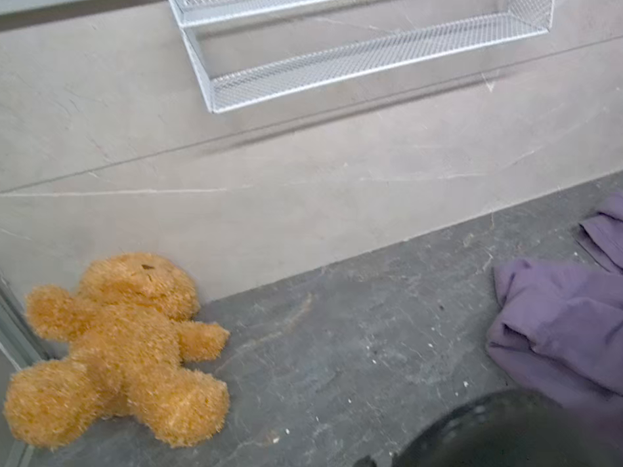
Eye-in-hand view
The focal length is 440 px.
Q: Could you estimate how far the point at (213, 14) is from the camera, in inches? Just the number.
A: 18.1
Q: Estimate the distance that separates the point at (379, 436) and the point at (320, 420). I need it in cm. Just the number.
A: 7.1
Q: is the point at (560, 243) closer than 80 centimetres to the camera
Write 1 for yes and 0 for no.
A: 1
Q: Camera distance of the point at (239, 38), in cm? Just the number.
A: 57.9
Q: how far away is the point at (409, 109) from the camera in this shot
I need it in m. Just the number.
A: 0.653
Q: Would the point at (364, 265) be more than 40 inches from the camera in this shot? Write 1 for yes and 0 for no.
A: 0
